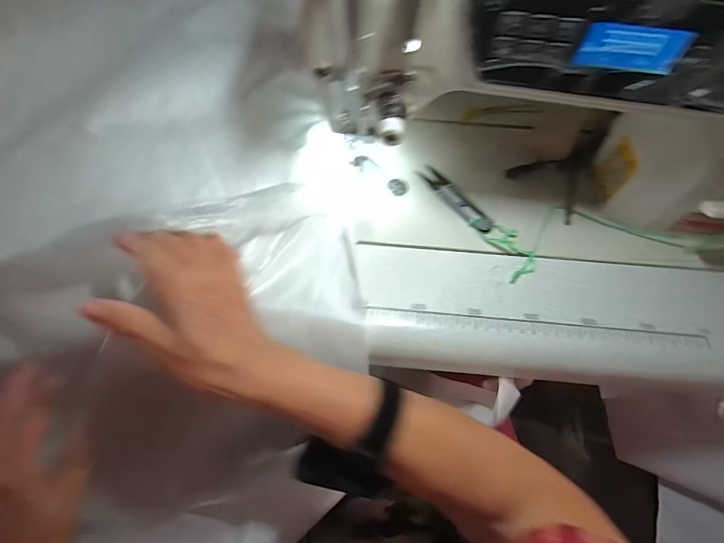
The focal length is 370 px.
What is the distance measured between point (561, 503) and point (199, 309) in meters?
0.26

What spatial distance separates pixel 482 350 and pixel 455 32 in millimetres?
235

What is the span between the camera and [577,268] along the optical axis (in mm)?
343

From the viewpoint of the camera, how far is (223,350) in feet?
0.80

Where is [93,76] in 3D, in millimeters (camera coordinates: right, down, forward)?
(-236, -171, 328)

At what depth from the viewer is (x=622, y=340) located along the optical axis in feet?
1.05

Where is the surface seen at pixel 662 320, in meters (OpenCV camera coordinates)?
(0.259, 0.042, 0.321)

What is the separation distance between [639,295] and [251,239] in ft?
1.15

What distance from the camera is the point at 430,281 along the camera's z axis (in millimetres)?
346

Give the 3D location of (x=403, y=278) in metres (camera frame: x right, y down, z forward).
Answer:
(0.039, 0.007, 0.345)

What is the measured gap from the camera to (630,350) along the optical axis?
1.050 feet

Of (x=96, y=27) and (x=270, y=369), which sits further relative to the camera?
(x=96, y=27)

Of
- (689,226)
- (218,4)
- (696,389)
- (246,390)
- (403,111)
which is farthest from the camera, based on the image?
(218,4)

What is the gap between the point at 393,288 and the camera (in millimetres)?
338

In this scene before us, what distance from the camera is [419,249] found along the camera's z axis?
36.0cm

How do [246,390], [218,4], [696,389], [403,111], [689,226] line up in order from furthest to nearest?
[218,4] → [689,226] → [696,389] → [403,111] → [246,390]

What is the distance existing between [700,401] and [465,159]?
375mm

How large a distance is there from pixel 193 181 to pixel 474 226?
25.9 cm

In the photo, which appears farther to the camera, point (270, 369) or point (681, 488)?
point (681, 488)

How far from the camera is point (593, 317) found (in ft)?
1.07

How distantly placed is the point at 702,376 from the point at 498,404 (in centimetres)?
17.3

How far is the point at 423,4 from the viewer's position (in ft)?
0.71
